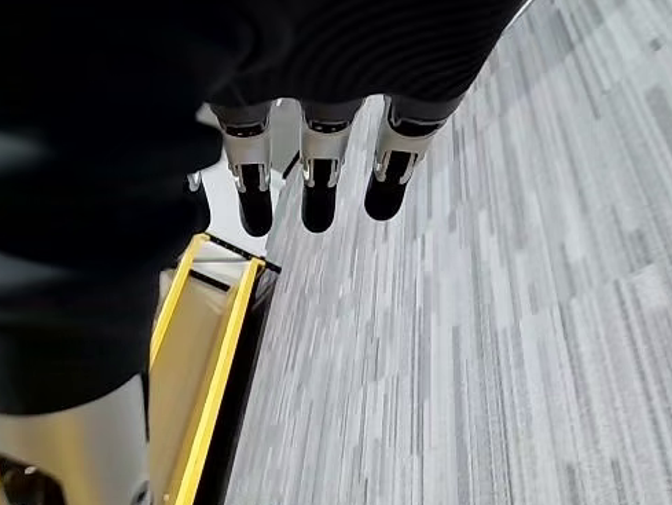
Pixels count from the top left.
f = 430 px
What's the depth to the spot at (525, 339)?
about 30.3 in
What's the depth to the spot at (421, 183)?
about 53.1 in
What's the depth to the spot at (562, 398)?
about 26.0 in
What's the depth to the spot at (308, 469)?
about 46.1 in
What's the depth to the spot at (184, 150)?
about 2.5 in
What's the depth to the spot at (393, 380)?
about 40.4 in
